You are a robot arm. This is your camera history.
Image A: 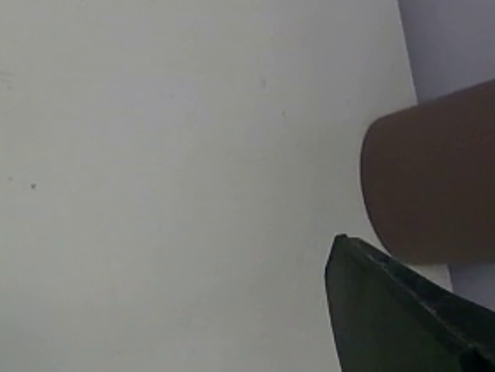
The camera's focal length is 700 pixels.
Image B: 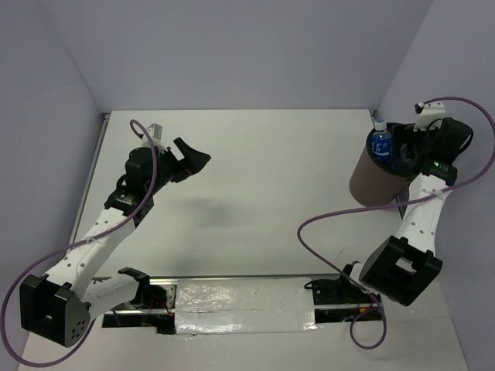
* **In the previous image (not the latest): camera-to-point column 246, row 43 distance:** 59.3 centimeters.
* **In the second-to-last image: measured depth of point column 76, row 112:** 43.7 centimeters.
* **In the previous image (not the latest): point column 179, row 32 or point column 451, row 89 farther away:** Point column 451, row 89.
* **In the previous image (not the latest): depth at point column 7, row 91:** 39.9 centimeters.
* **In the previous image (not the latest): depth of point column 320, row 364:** 59.2 centimeters.
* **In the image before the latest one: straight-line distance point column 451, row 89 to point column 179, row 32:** 43.1 centimeters.
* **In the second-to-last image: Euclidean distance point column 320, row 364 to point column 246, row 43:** 27.6 centimeters.
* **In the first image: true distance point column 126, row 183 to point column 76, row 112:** 5.8 centimeters.
